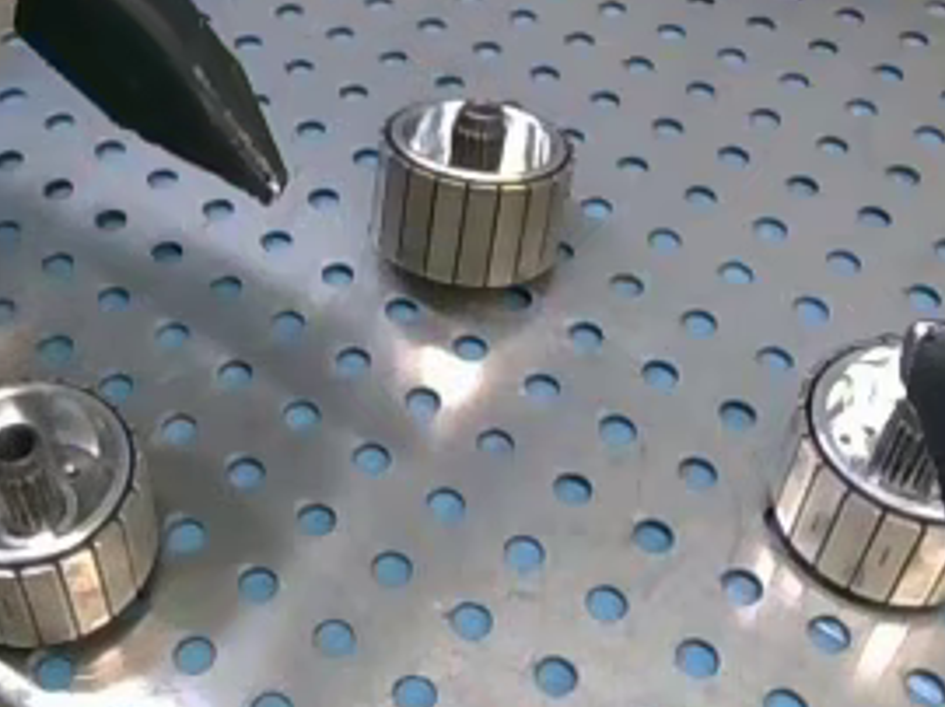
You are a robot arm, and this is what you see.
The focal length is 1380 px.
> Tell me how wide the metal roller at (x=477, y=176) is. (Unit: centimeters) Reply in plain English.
The estimated width of the metal roller at (x=477, y=176) is 3.2 cm.
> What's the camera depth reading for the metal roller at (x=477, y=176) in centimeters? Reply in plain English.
The metal roller at (x=477, y=176) has a depth from the camera of 23.7 cm.
